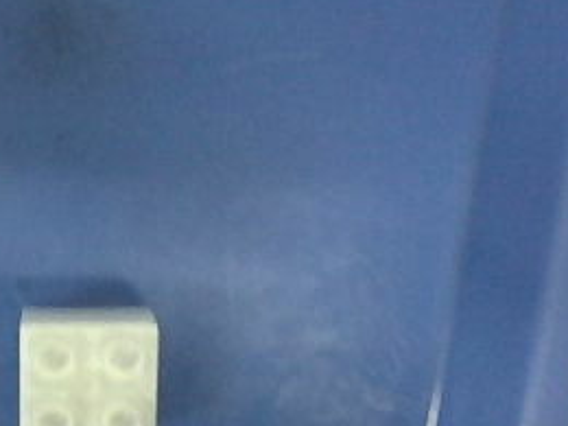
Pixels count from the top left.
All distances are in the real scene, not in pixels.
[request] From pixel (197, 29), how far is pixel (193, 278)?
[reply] 5.6 centimetres.
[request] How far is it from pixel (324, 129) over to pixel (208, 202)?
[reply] 3.1 centimetres.
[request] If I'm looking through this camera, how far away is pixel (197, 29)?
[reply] 22.7 centimetres.
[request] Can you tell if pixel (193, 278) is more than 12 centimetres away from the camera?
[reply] Yes.
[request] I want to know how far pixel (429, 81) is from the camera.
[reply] 23.9 centimetres.
